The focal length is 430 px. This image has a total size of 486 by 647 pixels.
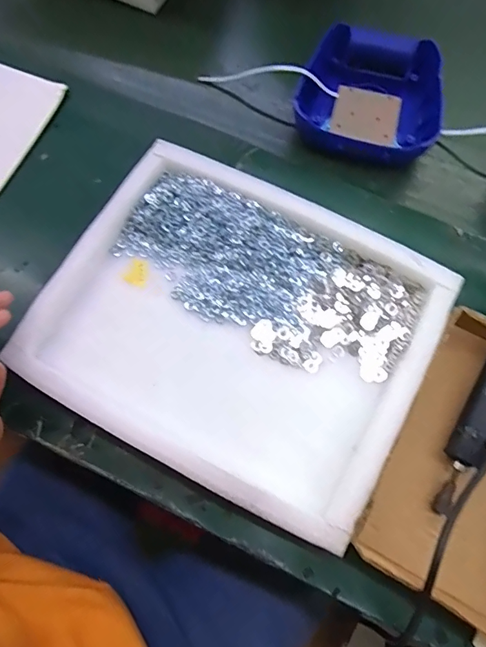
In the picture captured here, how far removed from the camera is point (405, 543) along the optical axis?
0.384 metres

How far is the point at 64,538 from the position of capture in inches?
20.30

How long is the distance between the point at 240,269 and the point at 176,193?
107mm

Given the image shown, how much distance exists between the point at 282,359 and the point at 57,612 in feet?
1.093

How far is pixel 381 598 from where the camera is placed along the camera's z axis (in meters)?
0.371

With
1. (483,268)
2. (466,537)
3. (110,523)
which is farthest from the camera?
(110,523)

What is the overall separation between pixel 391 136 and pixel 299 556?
463 millimetres

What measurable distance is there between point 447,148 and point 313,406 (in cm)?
37.4

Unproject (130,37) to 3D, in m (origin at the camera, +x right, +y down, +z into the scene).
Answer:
(-0.167, -0.422, 0.651)

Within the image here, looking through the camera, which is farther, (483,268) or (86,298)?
(483,268)

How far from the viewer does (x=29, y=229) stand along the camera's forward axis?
0.500m

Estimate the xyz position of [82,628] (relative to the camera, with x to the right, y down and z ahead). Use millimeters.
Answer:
(-157, 300, 413)

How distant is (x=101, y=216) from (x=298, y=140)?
0.873 feet

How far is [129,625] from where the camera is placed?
441 millimetres

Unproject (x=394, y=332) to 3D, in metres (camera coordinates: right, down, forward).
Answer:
(0.149, 0.010, 0.431)

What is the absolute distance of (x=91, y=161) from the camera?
20.54 inches

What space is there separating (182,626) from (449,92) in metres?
0.906

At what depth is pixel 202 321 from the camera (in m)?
0.437

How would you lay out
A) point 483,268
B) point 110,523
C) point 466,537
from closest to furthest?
1. point 466,537
2. point 483,268
3. point 110,523

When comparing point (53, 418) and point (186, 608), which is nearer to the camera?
point (53, 418)

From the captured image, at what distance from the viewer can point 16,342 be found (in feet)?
1.326

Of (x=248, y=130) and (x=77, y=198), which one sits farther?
(x=248, y=130)

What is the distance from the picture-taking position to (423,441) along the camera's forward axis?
0.416 m
